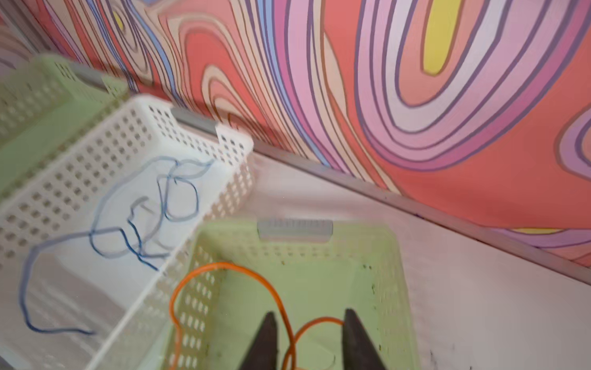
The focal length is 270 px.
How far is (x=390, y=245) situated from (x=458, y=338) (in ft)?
0.442

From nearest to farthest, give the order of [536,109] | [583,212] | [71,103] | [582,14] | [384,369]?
[384,369], [582,14], [536,109], [583,212], [71,103]

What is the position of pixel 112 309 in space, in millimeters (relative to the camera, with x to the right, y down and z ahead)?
(-211, 133, 323)

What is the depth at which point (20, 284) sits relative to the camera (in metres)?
0.343

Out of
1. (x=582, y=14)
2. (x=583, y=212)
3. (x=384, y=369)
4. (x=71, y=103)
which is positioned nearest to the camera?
(x=384, y=369)

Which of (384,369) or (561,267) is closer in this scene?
(384,369)

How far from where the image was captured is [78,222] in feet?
1.254

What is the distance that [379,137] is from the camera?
360 millimetres

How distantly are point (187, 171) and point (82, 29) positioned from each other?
0.350 m

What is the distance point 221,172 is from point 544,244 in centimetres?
46.8

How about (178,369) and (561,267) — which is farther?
(561,267)

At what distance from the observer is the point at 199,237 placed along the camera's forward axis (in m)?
0.282

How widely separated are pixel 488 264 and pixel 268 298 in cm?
28.2

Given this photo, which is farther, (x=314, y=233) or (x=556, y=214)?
(x=556, y=214)

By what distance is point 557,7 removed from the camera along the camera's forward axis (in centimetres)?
19.3

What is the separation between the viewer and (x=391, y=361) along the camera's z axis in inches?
10.23

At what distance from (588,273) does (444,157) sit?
0.771 ft

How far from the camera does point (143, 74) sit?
20.08 inches

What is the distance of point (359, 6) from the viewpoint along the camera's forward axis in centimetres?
25.8

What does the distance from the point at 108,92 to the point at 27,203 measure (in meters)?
0.211

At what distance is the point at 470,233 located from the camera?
14.60 inches

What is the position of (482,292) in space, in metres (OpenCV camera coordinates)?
(0.228, 0.121, 0.319)

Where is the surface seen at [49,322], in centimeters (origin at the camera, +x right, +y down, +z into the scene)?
(-27.7, 14.5, 31.9)
